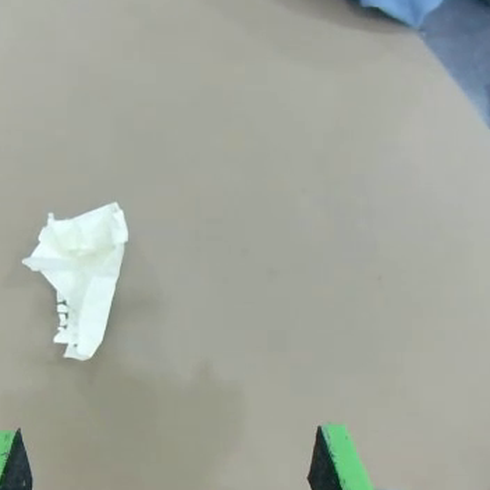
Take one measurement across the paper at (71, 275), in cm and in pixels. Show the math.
Physical size ≈ 6.0 cm
Edge pixels: (23, 263), (114, 286)
Apparent size = sqrt((114 - 23)^2 + (286 - 263)^2) = 94 px
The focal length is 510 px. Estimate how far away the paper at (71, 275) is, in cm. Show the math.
Distance = focal length * physical size / apparent size = 510 * 6.0 / 94 = 32.6 cm
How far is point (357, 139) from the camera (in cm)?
37.9
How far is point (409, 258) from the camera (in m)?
0.38
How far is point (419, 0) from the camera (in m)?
0.34
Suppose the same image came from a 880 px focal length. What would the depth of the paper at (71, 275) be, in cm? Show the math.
Distance = focal length * physical size / apparent size = 880 * 6.0 / 94 = 56.2 cm
